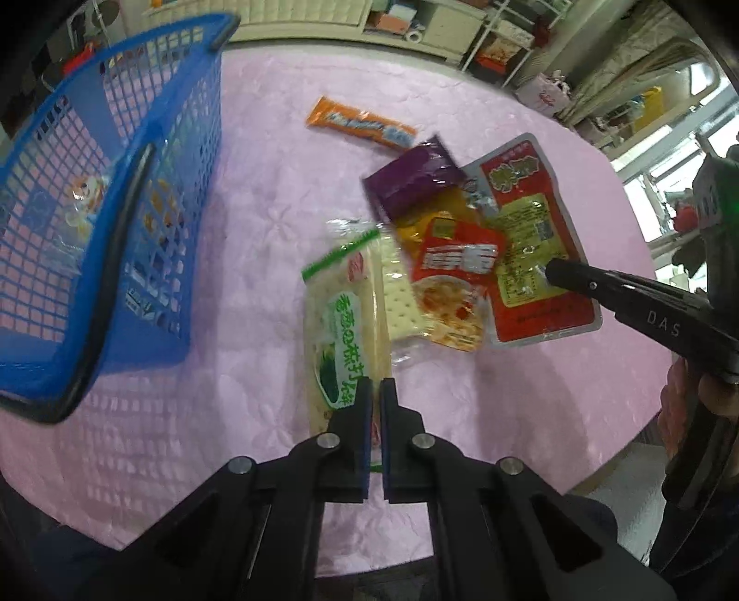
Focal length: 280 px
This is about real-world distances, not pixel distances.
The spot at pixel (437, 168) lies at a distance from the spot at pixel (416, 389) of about 17.0 centimetres.
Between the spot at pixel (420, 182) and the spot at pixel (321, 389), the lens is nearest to the spot at pixel (321, 389).
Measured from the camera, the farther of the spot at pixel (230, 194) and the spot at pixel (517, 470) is the spot at pixel (230, 194).
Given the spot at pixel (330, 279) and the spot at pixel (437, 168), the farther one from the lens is the spot at pixel (437, 168).
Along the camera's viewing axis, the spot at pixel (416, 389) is 19.9 centimetres out.
